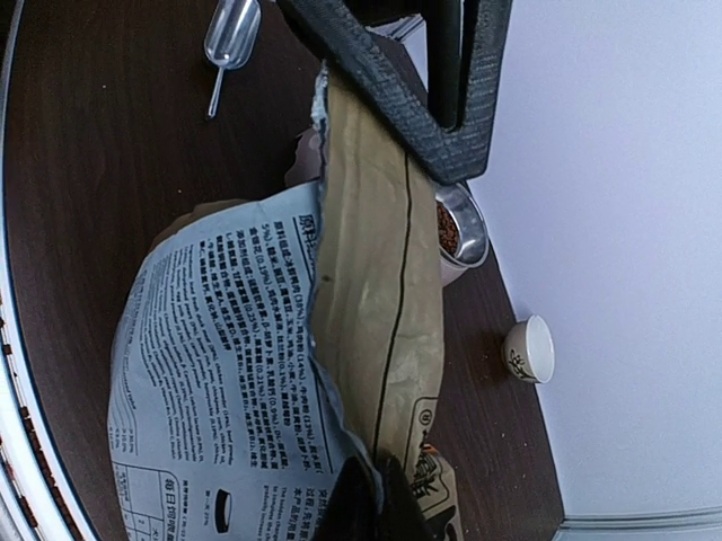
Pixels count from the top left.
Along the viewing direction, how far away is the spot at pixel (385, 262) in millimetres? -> About 83 millimetres.
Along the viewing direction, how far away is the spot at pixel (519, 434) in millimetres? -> About 594 millimetres.
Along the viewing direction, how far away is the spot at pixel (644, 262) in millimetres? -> About 532 millimetres.
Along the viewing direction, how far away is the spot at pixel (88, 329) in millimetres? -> About 243 millimetres.
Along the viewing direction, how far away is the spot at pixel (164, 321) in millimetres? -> About 138 millimetres.
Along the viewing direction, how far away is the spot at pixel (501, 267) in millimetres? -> About 718 millimetres.
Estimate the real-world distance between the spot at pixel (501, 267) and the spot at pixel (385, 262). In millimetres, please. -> That's roughly 685 millimetres.
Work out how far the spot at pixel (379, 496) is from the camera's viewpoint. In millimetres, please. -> It's roughly 72 millimetres from the lens.
